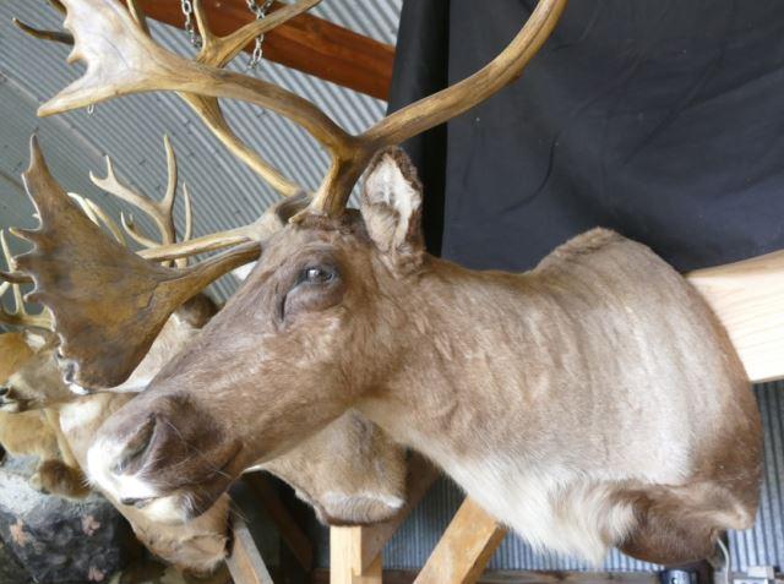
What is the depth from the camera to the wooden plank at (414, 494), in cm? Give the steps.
Edges: (432, 463), (362, 561)
True size parallel to the image plane ~ 40.8 cm
Apparent size = sqrt((432 - 362)**2 + (561 - 463)**2) = 120 px
Focal length ~ 880 px
Depth = focal length * true size / apparent size = 880 * 40.8 / 120 = 299.2 cm
